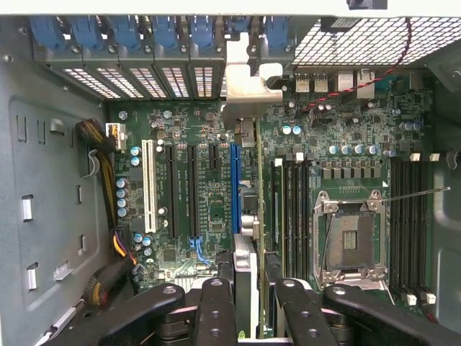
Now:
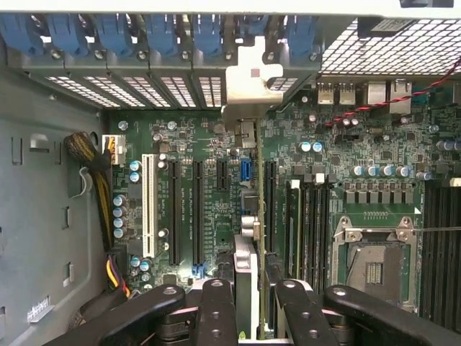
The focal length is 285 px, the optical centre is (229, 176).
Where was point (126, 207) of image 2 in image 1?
[128, 189]
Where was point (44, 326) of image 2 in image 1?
[66, 285]
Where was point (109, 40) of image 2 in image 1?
[122, 37]
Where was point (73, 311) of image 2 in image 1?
[88, 276]
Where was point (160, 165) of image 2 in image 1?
[158, 149]
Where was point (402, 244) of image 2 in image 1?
[372, 213]
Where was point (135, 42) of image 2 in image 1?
[141, 38]
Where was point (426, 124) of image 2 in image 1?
[390, 108]
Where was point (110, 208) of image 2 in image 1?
[114, 190]
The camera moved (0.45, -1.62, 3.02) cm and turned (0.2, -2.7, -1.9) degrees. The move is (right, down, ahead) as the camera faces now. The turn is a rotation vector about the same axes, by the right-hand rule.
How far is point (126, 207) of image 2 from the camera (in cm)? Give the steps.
Same point in image 1: (128, 189)
Lens distortion: small
Without the rotation = (128, 189) rotated by (-0.2, 2.7, 1.9) degrees = (142, 187)
Parallax in y = 187 − 207 = -20 px
Pixels from centre = 187 − 176 = 11 px
Depth = (focal length × move down − pixels from centre × move ahead) / parallax = (285 × (-1.62) − 11 × 3.02) / (-20) = (-461.7 − 33.22) / (-20) = -494.92 / (-20) = 24.7 cm
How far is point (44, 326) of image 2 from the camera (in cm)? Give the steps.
Same point in image 1: (66, 285)
Lens distortion: small
Without the rotation = (66, 285) rotated by (-0.2, 2.7, 1.9) degrees = (80, 278)
Parallax in y = 278 − 326 = -48 px
Pixels from centre = 278 − 176 = 102 px
Depth = (focal length × move down − pixels from centre × move ahead) / parallax = (285 × (-1.62) − 102 × 3.02) / (-48) = (-461.7 − 308.04) / (-48) = -769.74 / (-48) = 16.0 cm
